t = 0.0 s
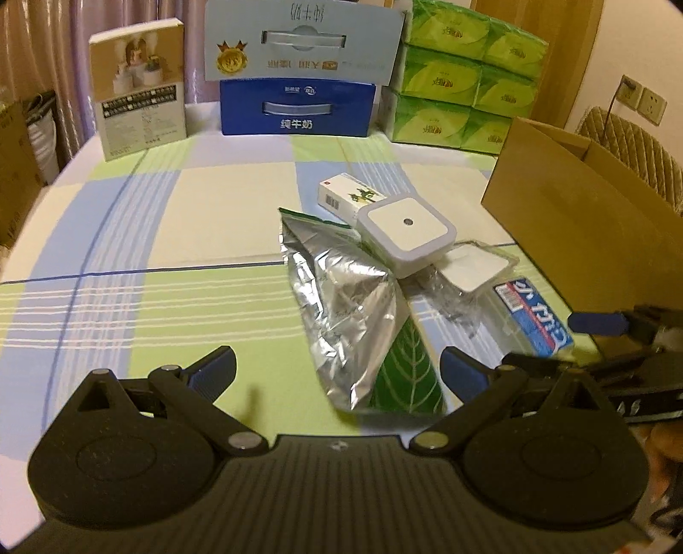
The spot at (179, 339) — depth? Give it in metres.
0.200 m

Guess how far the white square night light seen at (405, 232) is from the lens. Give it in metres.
0.231 m

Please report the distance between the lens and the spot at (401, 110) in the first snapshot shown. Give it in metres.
0.435 m

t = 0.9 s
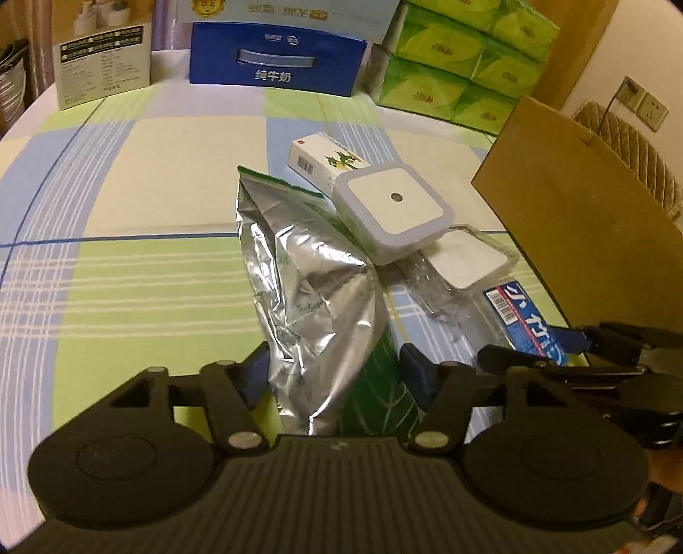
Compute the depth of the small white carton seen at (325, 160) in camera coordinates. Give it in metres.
0.244 m

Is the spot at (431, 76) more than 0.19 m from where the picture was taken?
Yes

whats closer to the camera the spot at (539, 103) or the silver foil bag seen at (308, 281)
The silver foil bag seen at (308, 281)

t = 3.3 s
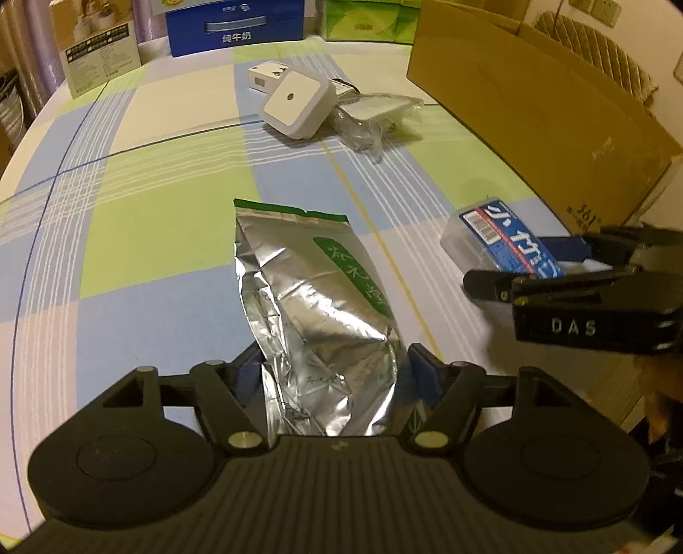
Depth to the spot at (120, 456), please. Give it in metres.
0.045 m

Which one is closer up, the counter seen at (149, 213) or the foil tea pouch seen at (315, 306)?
The foil tea pouch

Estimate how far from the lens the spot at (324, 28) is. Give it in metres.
0.427 m

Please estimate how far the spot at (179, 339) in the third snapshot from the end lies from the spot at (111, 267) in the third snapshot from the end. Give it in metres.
0.109 m

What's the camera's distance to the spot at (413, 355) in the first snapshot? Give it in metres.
0.180 m

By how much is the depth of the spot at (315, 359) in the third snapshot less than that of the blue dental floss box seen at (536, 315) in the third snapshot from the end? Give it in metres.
0.092 m

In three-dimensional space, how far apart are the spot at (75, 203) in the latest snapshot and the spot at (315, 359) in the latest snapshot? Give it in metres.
0.267 m

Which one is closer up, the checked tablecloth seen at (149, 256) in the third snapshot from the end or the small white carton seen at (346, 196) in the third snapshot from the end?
The checked tablecloth

